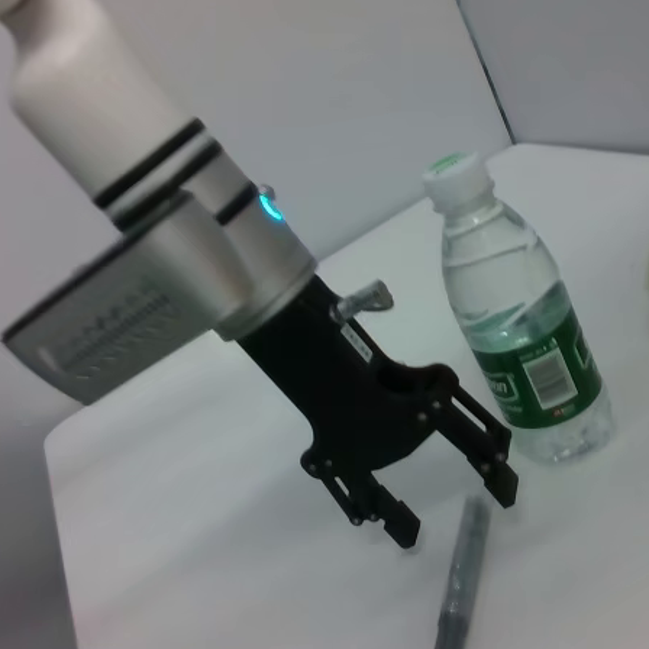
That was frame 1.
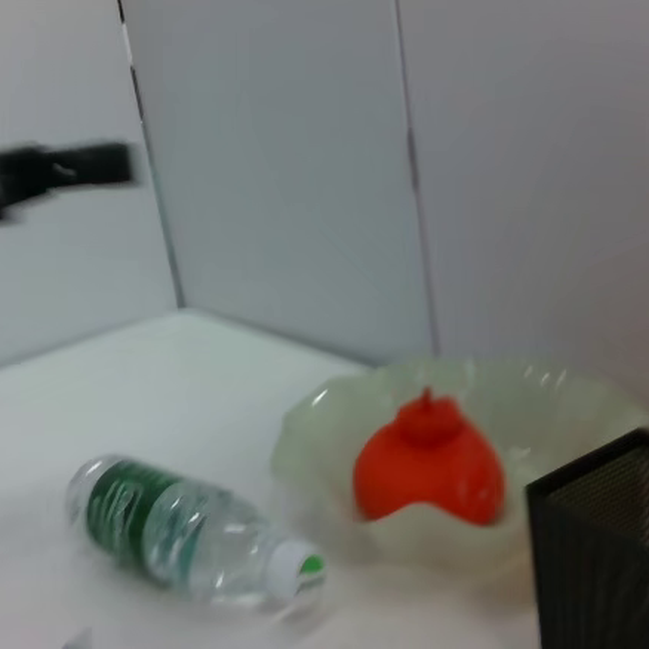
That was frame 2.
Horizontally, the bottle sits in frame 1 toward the right.
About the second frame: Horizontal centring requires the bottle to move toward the right.
